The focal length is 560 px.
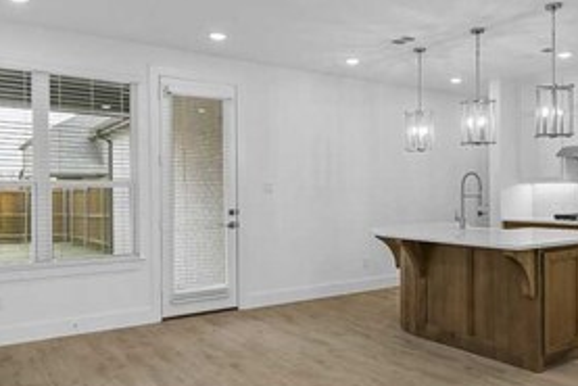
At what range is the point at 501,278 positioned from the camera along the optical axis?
12.8 feet

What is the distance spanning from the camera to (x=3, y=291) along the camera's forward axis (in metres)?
4.92

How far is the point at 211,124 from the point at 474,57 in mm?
2850

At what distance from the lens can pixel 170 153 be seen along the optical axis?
18.5ft

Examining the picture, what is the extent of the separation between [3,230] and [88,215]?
67cm

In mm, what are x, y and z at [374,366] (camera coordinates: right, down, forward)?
(633, 1229, 3912)

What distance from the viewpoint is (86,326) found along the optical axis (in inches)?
206

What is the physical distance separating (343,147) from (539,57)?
244 centimetres

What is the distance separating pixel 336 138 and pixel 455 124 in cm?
217

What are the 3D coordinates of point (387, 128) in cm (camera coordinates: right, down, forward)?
(131, -83, 707)

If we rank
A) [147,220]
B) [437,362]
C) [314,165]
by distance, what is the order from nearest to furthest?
[437,362] < [147,220] < [314,165]

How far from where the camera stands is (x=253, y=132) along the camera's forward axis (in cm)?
612

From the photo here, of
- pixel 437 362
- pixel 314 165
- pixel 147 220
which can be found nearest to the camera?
pixel 437 362

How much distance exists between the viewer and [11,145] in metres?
5.02

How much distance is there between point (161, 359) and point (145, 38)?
286 cm

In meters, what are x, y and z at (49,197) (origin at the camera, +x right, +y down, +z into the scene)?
(-2.00, 0.04, 5.14)

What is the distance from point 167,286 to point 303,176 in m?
1.92

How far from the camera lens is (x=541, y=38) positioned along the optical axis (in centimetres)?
497

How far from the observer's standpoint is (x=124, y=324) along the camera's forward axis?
5391 millimetres

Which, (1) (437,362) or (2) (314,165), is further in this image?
(2) (314,165)

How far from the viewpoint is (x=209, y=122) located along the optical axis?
593 centimetres
